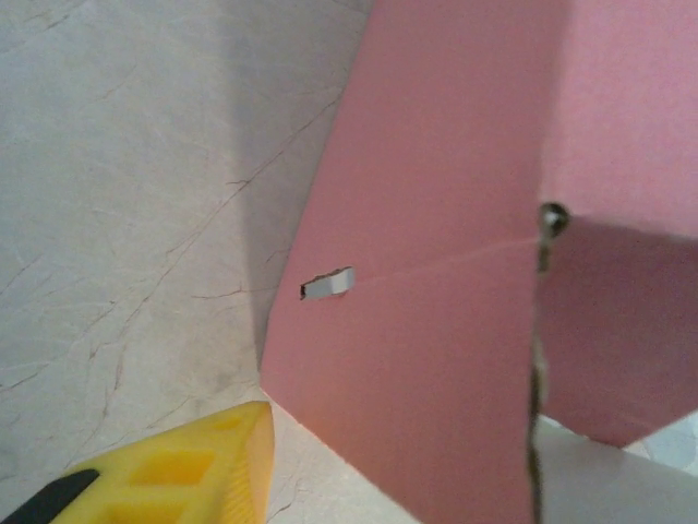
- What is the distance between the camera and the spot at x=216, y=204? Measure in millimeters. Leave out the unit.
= 151
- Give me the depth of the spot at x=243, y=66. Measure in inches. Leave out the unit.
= 6.4
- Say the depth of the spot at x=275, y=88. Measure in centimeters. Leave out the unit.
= 16.5
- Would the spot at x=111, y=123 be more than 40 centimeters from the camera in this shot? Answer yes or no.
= No.
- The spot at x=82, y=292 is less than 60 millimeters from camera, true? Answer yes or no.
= No.
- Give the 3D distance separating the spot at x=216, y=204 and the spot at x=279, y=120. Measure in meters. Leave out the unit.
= 0.041
